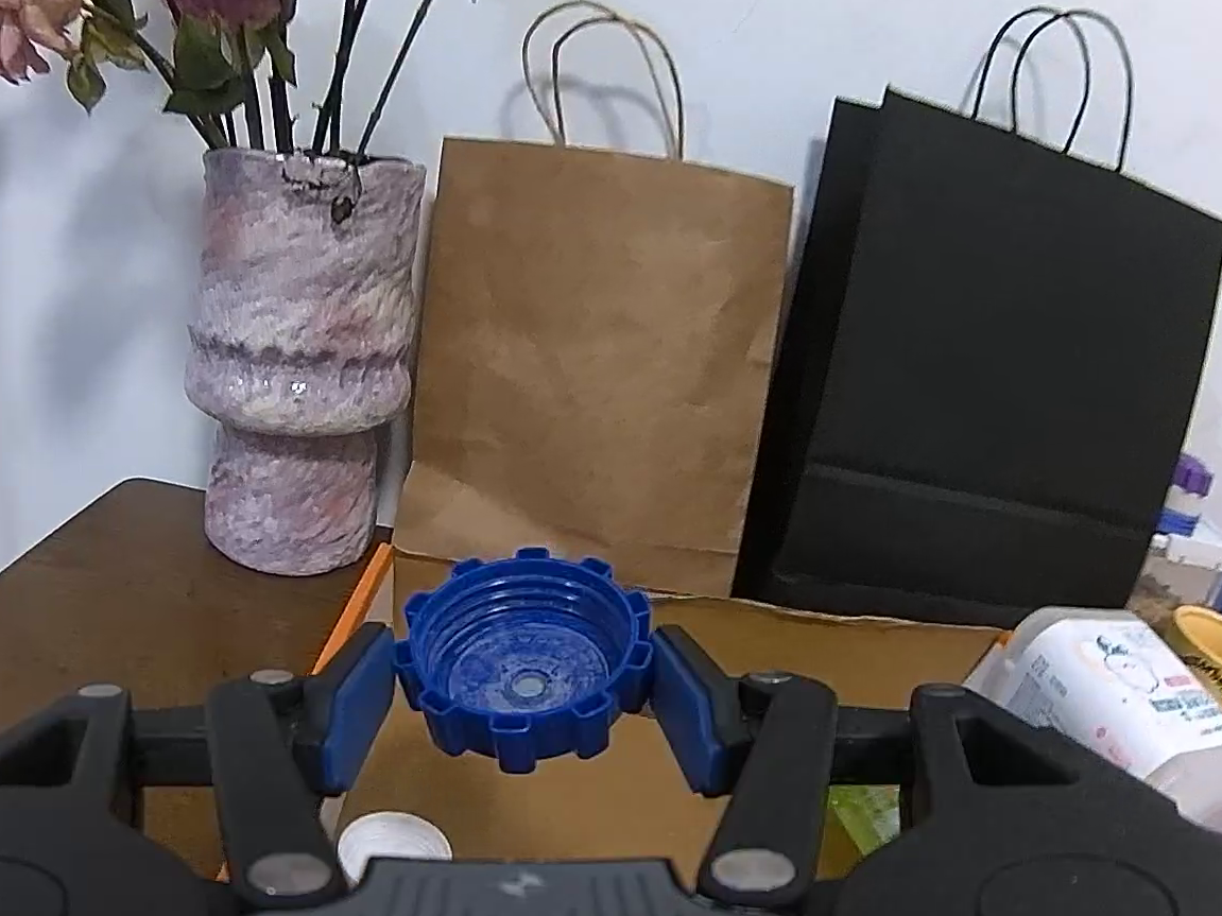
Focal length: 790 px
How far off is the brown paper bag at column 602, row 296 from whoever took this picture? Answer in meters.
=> 0.430 meters
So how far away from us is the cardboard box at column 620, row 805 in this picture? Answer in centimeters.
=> 31.6 centimeters
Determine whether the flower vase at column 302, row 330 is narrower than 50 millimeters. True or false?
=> false
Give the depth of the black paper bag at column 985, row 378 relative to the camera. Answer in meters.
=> 0.370 meters
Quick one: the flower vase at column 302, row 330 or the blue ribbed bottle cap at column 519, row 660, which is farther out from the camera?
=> the flower vase
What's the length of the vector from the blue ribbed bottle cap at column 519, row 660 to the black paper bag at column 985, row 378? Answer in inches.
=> 13.3 inches
